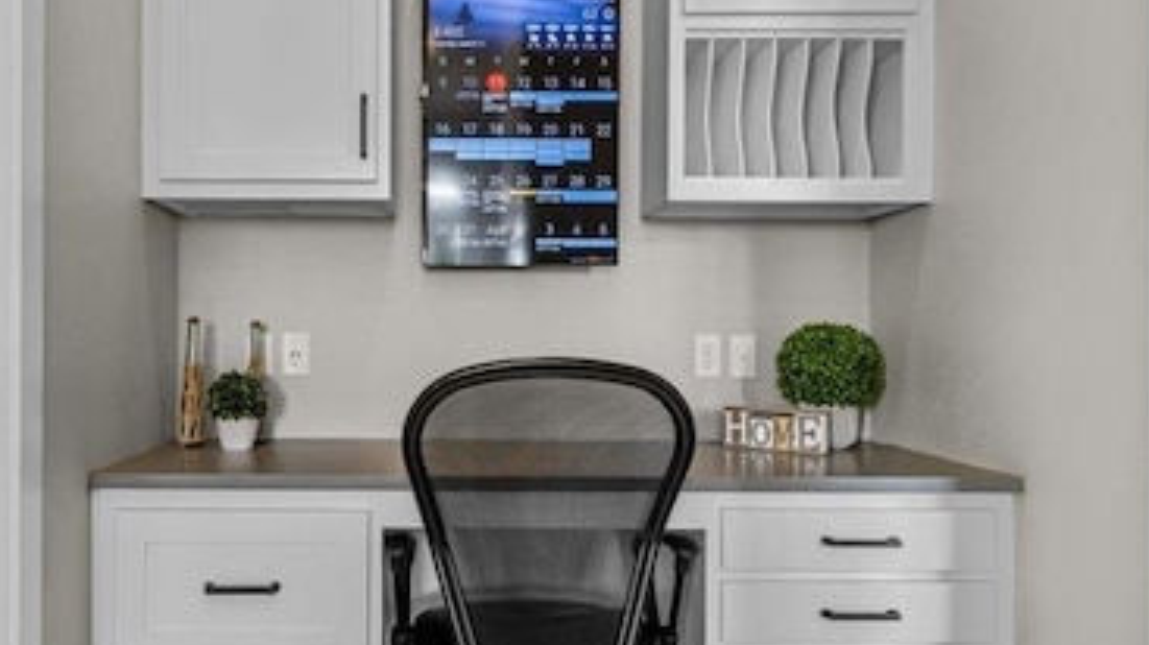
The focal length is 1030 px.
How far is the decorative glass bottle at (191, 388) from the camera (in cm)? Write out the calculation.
Opposite edges: (196, 315), (190, 446)
Actual size ≈ 32.8 cm
Size in the image = sqrt((196 - 190)^2 + (446 - 315)^2) = 131 px
Distance from the camera = focal length * actual size / size in the image = 1030 * 32.8 / 131 = 257.9 cm
